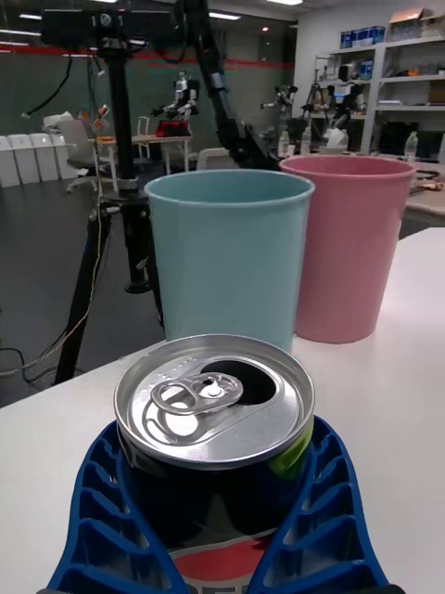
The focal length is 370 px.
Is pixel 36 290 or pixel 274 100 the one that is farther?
pixel 274 100

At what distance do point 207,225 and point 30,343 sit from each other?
195.0 centimetres

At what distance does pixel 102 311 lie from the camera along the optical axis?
2.251 meters

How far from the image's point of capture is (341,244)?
0.422m

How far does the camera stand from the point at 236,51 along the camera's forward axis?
6966 mm

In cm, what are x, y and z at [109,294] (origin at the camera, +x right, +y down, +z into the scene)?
(-74.4, -2.7, 243.5)

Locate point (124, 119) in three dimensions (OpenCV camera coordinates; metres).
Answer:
(-0.184, -0.342, 0.690)

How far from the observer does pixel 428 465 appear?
0.323 m

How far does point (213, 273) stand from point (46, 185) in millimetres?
6356

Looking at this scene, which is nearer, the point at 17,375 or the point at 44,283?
the point at 17,375

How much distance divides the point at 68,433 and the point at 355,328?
37.0cm

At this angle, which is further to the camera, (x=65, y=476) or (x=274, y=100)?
(x=274, y=100)

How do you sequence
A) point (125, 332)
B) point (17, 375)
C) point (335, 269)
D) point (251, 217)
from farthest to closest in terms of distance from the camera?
point (125, 332), point (17, 375), point (335, 269), point (251, 217)

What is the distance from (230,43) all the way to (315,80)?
181.5 centimetres

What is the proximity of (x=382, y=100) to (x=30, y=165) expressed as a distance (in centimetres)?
613.1

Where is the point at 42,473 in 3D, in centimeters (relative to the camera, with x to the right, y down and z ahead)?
(-16.1, 15.8, 32.6)

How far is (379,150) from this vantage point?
6.925 m

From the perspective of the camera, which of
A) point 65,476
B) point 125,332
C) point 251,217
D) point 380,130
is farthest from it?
point 380,130

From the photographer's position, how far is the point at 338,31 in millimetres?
6735

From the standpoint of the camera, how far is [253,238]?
30.1 cm

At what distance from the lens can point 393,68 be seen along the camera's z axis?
628.5 cm

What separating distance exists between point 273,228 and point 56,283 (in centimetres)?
259.4

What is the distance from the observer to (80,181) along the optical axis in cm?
533.1
